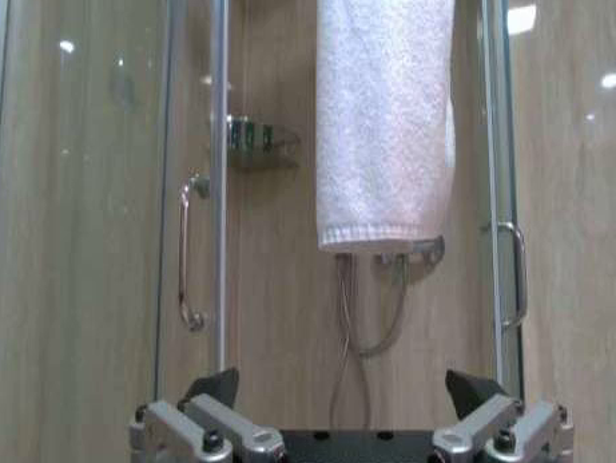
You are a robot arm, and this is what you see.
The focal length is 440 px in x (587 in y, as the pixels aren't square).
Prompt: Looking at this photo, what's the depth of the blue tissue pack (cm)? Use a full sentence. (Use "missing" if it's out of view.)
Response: missing

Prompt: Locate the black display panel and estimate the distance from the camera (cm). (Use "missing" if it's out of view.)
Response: missing

Prompt: Which one is closer to the lens, point (553, 212) or the hanging towel, in this image? Use a full sentence. (Use "missing" if it's out of view.)
Response: Comparing point (553, 212) and the hanging towel, the smaller distance from the camera belongs to the hanging towel.

